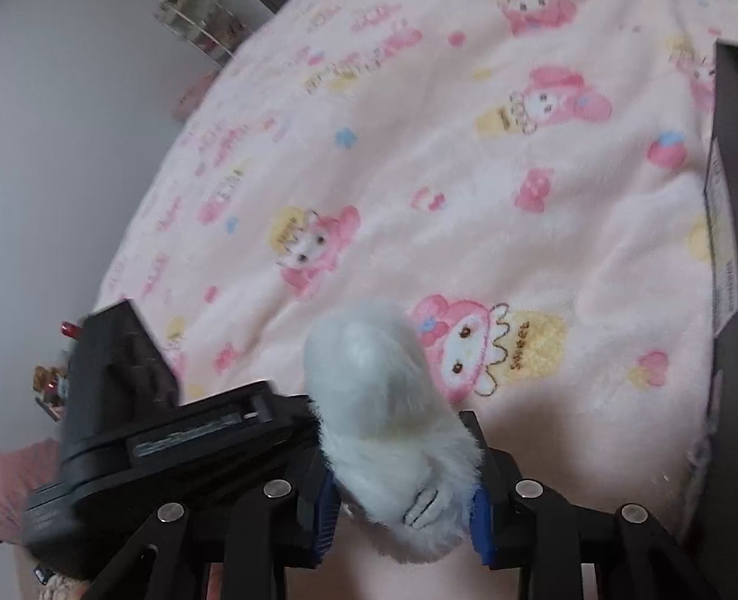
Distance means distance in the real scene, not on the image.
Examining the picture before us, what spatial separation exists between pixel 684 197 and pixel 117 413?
0.295m

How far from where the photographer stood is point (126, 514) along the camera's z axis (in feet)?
0.259

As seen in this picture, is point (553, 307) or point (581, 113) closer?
point (553, 307)

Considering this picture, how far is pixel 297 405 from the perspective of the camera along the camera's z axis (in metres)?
0.114

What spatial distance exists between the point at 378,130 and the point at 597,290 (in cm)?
21.5

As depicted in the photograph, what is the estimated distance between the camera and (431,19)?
283mm

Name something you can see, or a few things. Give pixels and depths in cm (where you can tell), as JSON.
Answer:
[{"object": "pink blanket", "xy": [436, 170], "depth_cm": 25.5}, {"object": "white fluffy plush toy", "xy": [382, 394], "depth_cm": 8.3}, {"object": "grey wall", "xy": [23, 159]}]

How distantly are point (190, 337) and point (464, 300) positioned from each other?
0.906 feet

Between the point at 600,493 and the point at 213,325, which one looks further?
the point at 213,325

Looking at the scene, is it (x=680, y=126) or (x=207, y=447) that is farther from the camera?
(x=680, y=126)

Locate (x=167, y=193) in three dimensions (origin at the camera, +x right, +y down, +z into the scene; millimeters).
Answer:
(-416, -223, 638)

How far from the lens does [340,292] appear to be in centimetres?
26.3

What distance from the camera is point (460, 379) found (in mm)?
180

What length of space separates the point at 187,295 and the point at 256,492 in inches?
13.81

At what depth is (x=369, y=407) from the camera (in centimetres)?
8.4

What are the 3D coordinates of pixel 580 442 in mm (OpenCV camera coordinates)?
(92, 62, 130)

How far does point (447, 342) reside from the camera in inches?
7.78

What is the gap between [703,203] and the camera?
0.136 m
